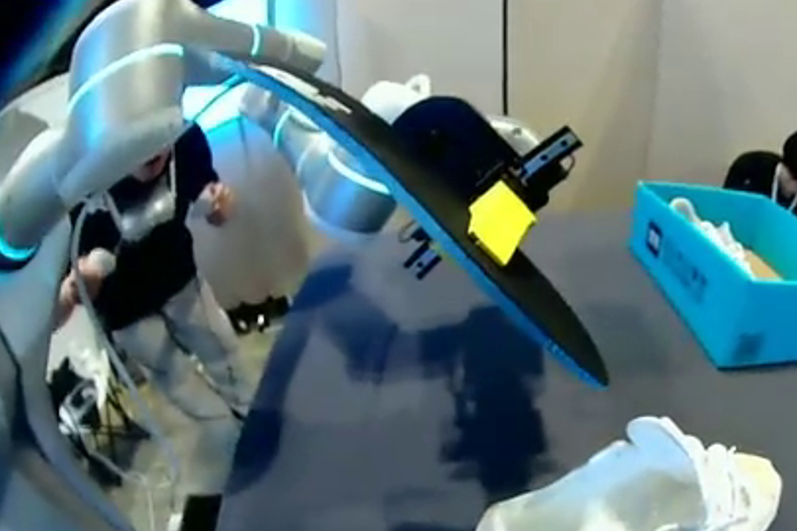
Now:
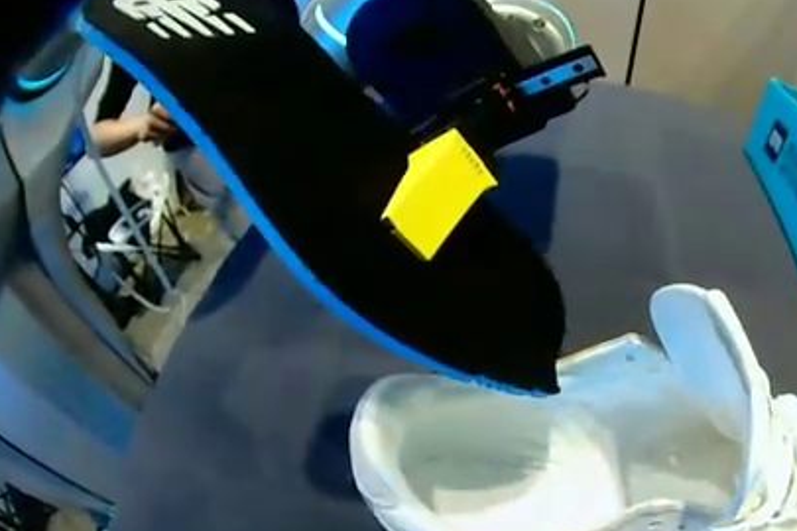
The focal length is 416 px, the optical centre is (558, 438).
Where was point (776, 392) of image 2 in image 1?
[706, 446]
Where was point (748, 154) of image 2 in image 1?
[634, 252]
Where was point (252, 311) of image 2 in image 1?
[292, 484]
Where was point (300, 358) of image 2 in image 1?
[357, 515]
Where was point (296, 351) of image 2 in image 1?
[350, 509]
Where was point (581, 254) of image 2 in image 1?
[541, 387]
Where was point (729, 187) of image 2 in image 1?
[628, 291]
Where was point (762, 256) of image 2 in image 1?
[669, 343]
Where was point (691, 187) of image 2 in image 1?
[600, 303]
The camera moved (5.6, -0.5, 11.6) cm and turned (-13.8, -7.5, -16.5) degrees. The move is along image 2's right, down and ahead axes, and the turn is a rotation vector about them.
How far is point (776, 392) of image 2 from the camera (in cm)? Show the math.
Match in image 1: (706, 446)
Lens distortion: too large to triangulate
Depth by eye: about 29.7 cm
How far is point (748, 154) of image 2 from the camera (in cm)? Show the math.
Match in image 1: (634, 252)
Lens distortion: too large to triangulate
Depth by eye: about 46.8 cm
